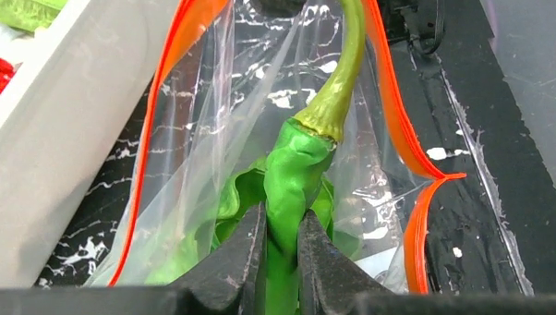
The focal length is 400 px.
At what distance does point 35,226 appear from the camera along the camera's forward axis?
32.5cm

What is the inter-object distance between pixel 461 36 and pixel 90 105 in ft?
1.184

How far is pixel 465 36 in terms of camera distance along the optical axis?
0.403 meters

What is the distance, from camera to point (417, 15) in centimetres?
41.7

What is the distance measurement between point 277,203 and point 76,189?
295mm

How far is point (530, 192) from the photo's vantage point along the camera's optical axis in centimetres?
32.7

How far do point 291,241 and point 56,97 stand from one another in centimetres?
25.2

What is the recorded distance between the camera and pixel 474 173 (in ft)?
1.123

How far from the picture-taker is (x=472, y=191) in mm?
336

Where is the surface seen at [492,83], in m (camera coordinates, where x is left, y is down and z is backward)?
(-0.205, -0.071, -0.376)

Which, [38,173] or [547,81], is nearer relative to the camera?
[38,173]

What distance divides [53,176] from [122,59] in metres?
0.120

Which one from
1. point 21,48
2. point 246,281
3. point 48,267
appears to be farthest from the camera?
point 21,48

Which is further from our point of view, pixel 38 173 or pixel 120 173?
pixel 120 173

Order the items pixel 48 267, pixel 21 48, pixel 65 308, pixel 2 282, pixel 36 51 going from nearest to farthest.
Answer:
pixel 65 308 < pixel 36 51 < pixel 2 282 < pixel 48 267 < pixel 21 48

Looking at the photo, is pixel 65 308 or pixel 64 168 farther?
pixel 64 168

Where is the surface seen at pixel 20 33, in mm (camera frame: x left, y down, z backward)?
(296, -142, -467)

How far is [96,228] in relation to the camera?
14.55 inches

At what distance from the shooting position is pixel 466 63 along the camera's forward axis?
15.32 inches

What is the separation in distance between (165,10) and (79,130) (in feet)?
0.504

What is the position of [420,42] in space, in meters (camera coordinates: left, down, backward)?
(-0.145, -0.117, -0.405)

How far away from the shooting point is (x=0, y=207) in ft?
0.931

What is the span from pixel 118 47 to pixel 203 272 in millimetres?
319
